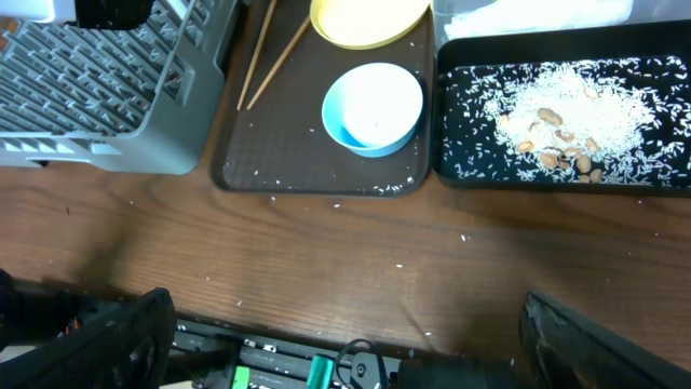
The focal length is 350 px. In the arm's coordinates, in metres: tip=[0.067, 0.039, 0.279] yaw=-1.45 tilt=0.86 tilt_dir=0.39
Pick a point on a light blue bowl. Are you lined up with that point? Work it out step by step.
Light blue bowl: pixel (373, 101)
Spot straight below the gripper: (426, 334)
Gap right in the picture ≈ -0.044 m
Gap up in the picture ≈ 0.278 m
Picture right, in the arm's axes = (cos(yaw), sin(yaw)) = (cos(-1.45), sin(-1.45)) = (0.121, -0.993)
Picture up, in the arm's axes = (-sin(yaw), cos(yaw)) = (0.993, 0.121)
Move = gap right × picture right + gap up × picture up = -0.044 × (0.121, -0.993) + 0.278 × (0.993, 0.121) = (0.271, 0.077) m
New position = tip + move = (0.067, 0.039) + (0.271, 0.077) = (0.338, 0.116) m
Length of the move = √(0.271² + 0.077²) = 0.282 m
Lined up (within 0.02 m)? 0.282 ≥ 0.02, so no
